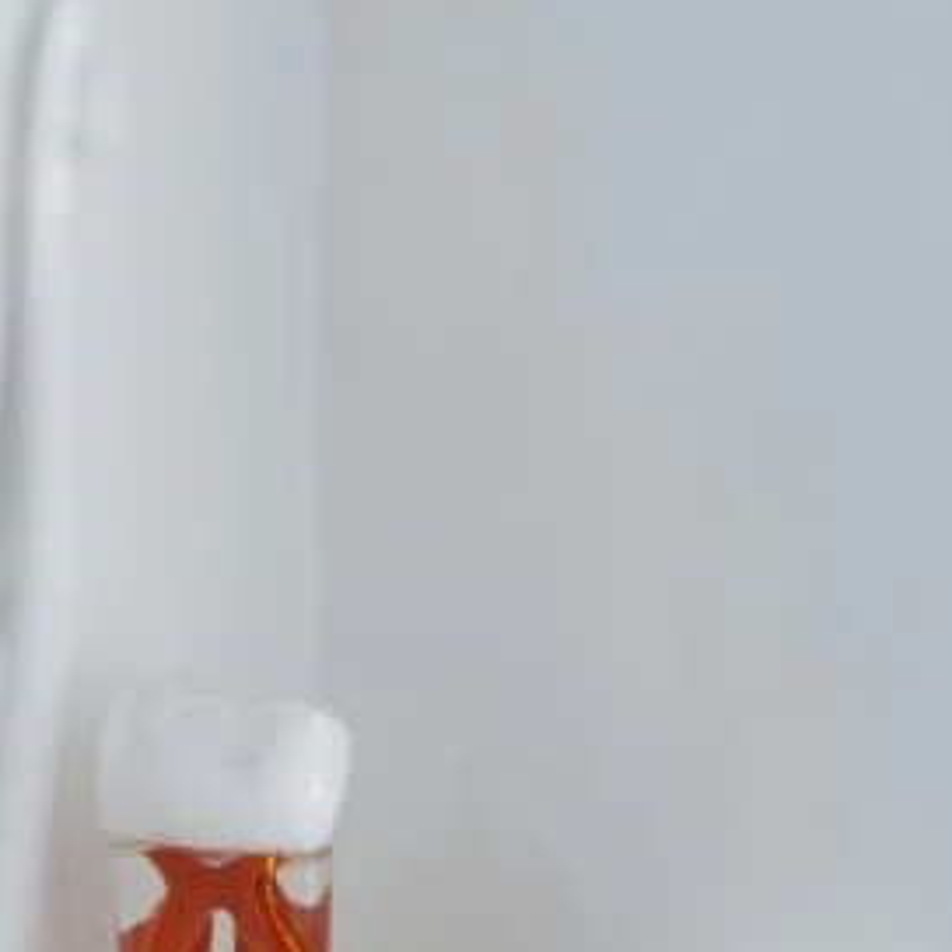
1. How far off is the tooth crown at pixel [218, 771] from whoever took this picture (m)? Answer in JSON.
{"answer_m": 1.25}
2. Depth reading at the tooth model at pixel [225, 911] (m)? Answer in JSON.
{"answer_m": 1.27}
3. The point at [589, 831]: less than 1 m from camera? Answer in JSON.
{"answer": false}
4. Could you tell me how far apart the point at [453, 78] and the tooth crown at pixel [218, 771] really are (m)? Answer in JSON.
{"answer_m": 0.26}
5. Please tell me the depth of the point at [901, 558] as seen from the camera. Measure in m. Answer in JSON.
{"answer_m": 1.23}
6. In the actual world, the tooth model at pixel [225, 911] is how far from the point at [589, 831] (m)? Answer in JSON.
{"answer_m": 0.13}
